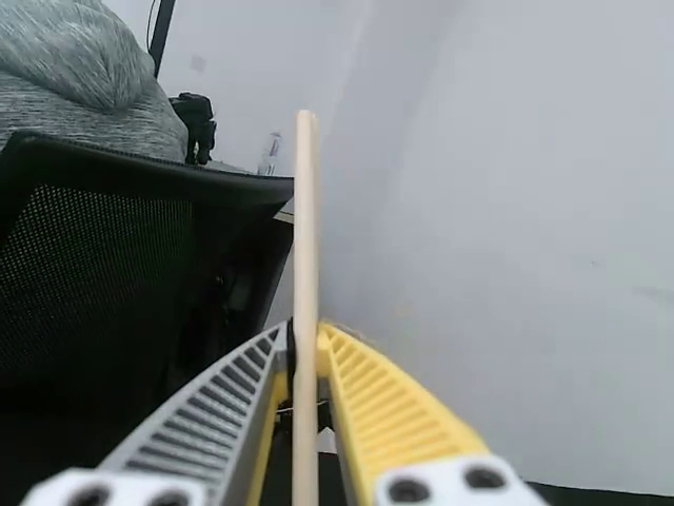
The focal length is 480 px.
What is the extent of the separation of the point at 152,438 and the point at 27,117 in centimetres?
51.4

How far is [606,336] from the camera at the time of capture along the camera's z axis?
759 millimetres

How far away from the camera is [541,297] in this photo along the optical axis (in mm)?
887

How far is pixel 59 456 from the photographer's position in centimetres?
37.8

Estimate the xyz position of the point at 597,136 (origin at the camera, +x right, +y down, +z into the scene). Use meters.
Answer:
(0.482, -0.195, 0.851)

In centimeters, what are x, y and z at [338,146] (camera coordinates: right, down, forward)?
(4.7, -36.8, 174.5)

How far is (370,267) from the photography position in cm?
148.8

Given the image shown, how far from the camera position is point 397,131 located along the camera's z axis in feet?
4.92

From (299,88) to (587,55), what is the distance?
1025 millimetres

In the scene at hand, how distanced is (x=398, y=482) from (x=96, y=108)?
0.57 metres

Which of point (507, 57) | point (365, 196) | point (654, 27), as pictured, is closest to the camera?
point (654, 27)

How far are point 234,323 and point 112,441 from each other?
1303 millimetres

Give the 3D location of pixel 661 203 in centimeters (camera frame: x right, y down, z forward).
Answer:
(50.8, -6.5, 72.4)

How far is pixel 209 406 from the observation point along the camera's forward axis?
9.4 centimetres

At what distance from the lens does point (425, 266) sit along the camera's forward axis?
1235mm

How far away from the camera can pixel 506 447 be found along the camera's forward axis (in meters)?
0.89

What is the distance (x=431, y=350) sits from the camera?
3.781 ft

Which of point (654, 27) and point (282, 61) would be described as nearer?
point (654, 27)

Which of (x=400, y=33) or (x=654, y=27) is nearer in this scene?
(x=654, y=27)

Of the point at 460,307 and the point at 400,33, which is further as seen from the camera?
the point at 400,33

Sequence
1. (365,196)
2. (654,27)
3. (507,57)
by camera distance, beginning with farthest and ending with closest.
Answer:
(365,196), (507,57), (654,27)

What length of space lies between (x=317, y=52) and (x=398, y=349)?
107.2cm

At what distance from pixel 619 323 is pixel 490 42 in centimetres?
77.0
